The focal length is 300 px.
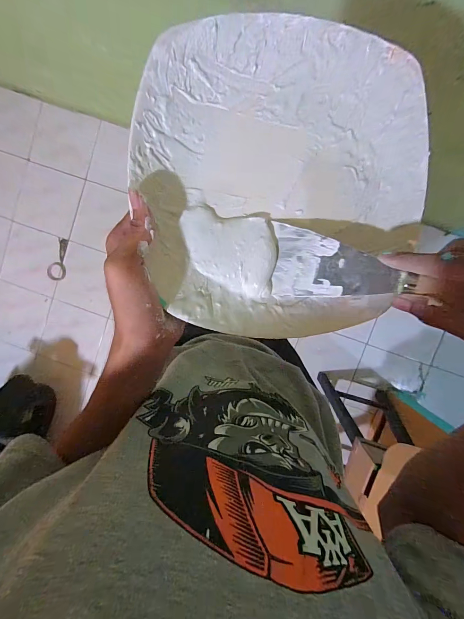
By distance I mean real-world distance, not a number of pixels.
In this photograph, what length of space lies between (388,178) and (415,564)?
33.3 cm

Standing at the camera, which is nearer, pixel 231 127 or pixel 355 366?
pixel 231 127

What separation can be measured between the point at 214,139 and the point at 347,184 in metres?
0.119

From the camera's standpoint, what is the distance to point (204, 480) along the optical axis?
21.6 cm

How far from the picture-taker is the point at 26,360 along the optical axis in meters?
1.492

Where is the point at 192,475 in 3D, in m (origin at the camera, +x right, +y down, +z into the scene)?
(-0.029, 0.123, 0.218)

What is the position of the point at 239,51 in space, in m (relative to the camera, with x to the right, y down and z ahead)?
(0.005, -0.191, 0.220)

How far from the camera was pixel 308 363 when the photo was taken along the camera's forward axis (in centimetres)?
138.5

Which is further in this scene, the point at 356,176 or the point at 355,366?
the point at 355,366

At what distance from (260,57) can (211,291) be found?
18.1cm

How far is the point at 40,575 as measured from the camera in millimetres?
146

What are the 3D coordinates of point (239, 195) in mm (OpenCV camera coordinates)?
(6, -95, 248)

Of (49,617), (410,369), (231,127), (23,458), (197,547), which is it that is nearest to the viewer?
(49,617)

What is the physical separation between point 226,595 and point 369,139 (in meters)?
0.327

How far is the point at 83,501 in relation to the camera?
7.10 inches

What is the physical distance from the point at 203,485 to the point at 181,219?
20.3cm

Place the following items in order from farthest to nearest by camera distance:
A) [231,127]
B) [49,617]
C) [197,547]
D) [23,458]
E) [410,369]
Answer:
1. [410,369]
2. [23,458]
3. [231,127]
4. [197,547]
5. [49,617]

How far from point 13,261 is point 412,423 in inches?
74.97

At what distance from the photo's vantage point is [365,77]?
0.235 m

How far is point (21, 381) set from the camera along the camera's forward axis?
3.679 feet

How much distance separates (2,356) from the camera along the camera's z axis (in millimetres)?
1489

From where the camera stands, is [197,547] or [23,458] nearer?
[197,547]

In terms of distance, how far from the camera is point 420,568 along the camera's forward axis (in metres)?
0.253
